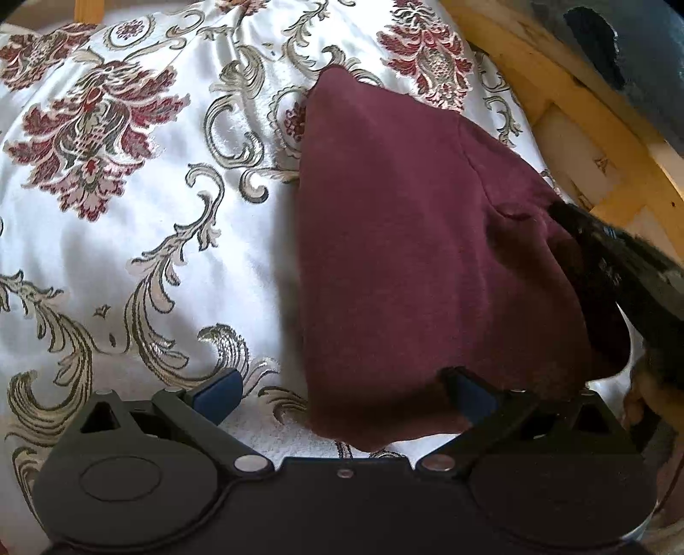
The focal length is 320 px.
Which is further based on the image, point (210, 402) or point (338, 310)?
point (338, 310)

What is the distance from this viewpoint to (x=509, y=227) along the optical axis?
0.178m

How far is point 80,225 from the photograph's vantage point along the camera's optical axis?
0.157 meters

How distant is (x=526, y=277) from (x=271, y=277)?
0.153 m

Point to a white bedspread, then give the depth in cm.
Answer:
(128, 239), 16.7 cm

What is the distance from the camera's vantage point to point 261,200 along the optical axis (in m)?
0.213

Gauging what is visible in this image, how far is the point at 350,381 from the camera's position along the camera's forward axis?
5.39 inches

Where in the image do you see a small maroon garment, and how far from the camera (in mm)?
[419, 265], 159 mm

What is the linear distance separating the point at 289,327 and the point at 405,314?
0.072 meters

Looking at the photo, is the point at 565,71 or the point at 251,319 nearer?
the point at 251,319

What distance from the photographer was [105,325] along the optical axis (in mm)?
142

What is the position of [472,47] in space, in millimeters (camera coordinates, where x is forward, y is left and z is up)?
(350, -192, 378)

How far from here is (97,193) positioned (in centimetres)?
16.8

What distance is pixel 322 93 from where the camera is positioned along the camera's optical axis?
0.209m

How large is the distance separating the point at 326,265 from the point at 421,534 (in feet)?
0.429

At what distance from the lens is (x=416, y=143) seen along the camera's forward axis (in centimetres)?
20.3

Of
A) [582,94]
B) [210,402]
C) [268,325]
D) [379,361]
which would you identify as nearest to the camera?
[210,402]

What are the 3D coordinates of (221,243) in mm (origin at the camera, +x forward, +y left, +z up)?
(193, 81, 33)

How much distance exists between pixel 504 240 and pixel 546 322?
58mm
